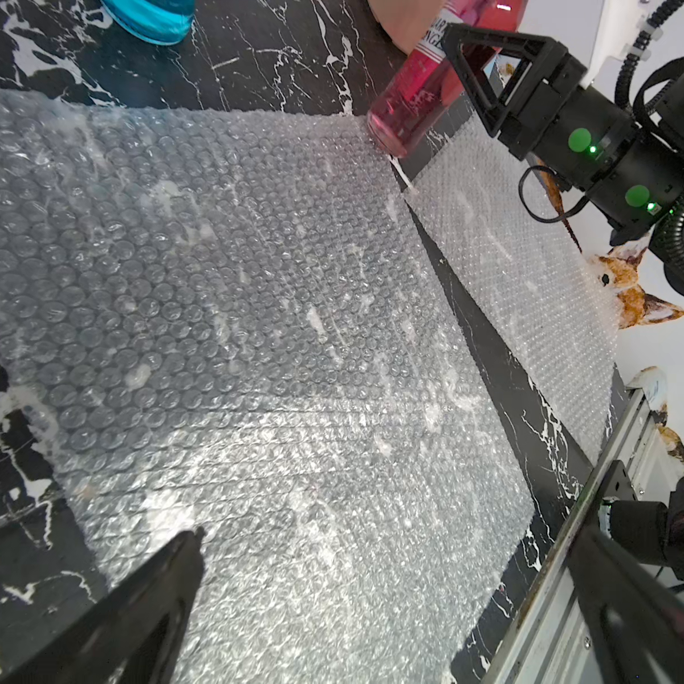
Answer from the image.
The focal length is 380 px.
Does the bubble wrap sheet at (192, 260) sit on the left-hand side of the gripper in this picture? yes
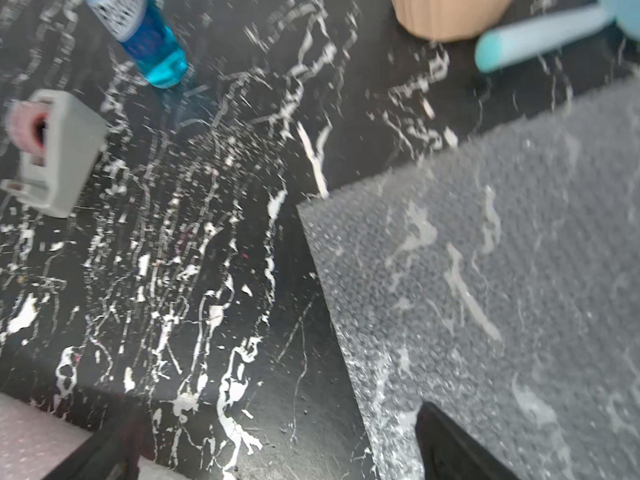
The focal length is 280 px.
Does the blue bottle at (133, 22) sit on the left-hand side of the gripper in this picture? yes
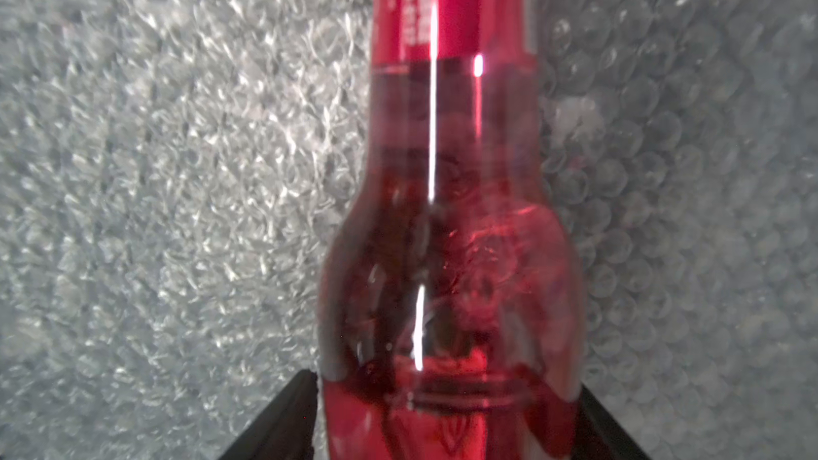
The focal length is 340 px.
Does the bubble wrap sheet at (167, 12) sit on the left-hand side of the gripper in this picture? yes
